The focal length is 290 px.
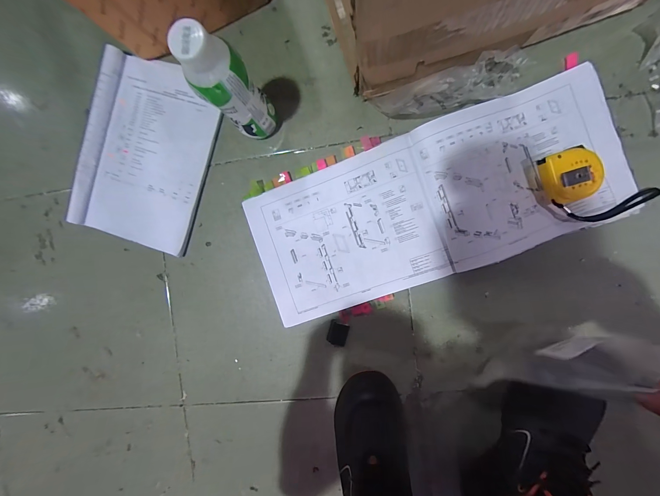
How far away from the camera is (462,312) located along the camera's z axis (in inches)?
17.24

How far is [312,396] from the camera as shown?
47.1 cm

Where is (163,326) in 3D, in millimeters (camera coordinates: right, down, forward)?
(-289, 135, 497)

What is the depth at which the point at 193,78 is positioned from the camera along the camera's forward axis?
0.30 m

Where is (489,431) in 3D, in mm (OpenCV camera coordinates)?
(231, 266, 417)

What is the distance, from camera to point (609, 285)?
410mm

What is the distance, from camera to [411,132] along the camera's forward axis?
0.41 metres

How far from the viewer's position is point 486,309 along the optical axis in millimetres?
431

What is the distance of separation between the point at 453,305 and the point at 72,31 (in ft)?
2.48

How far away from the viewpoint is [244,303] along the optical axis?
47.9 cm

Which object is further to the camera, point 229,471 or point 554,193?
point 229,471

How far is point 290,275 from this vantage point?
0.45 meters

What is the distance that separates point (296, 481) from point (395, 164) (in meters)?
0.52

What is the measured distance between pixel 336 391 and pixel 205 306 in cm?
25.9

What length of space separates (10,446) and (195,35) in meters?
0.75

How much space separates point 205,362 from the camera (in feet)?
1.61

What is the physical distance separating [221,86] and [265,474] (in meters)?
0.58

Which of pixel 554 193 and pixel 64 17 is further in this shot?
pixel 64 17

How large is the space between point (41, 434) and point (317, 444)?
1.595ft

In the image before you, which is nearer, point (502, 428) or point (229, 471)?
point (502, 428)

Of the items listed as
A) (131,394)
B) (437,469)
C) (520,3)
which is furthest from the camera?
(131,394)

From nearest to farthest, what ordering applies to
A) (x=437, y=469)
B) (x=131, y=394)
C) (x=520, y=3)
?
(x=520, y=3) → (x=437, y=469) → (x=131, y=394)

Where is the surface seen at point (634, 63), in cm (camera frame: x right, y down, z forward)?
(40.5, -24.5, 38.2)
